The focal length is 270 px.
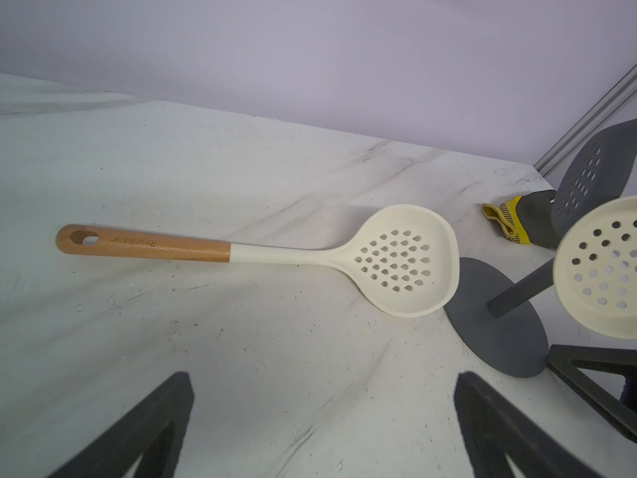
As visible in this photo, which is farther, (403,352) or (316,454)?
(403,352)

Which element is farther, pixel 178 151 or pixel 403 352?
pixel 178 151

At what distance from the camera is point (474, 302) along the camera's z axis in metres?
0.314

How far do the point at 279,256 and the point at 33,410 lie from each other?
18.3cm

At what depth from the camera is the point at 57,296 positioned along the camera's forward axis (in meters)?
0.204

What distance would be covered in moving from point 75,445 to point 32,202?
193 mm

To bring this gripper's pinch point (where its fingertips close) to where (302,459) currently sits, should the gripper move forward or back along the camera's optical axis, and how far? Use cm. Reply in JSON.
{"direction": "forward", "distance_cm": 9.1}

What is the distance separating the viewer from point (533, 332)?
1.027 feet

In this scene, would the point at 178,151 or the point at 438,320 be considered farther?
the point at 178,151

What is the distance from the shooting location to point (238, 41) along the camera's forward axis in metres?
0.359

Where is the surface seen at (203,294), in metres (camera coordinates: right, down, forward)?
(-0.098, 0.045, 0.235)

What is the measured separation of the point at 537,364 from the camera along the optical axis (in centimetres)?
28.8

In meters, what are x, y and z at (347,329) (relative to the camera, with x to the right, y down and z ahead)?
(0.027, 0.079, 0.252)

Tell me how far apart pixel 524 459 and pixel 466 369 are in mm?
233

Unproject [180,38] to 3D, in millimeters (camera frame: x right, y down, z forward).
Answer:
(-175, -240, 345)

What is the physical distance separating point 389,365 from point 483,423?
17.3cm

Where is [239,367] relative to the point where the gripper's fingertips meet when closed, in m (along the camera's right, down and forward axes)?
(-0.063, 0.043, 0.114)

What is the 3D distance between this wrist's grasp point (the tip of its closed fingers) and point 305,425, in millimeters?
131

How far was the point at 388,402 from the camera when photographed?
224mm

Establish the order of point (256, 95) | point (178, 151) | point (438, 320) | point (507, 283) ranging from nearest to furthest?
1. point (438, 320)
2. point (178, 151)
3. point (507, 283)
4. point (256, 95)

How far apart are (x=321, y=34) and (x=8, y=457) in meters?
0.469

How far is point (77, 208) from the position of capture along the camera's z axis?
24.8 cm

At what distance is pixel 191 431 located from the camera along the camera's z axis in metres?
0.180

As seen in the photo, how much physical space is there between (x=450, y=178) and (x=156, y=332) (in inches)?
19.09

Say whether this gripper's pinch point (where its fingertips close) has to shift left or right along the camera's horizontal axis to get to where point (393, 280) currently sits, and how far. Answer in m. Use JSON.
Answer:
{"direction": "right", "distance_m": 0.076}

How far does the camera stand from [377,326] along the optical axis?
262 millimetres

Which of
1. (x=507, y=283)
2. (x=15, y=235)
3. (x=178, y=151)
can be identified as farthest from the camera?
(x=507, y=283)
